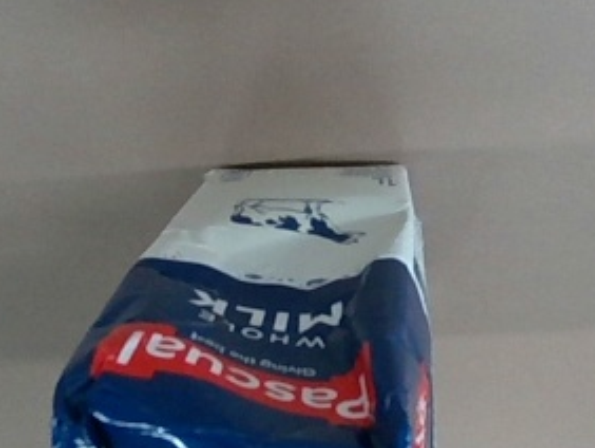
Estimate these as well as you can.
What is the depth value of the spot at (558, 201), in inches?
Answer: About 12.1 in.
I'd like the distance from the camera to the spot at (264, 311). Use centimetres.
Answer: 16.6 cm or so.
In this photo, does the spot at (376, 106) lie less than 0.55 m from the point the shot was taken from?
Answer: Yes.
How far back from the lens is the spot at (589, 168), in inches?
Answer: 11.8 in from the camera.
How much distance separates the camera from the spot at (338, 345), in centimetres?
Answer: Depth: 15.2 cm.
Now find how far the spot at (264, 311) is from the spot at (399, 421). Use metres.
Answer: Straight line: 0.046 m.
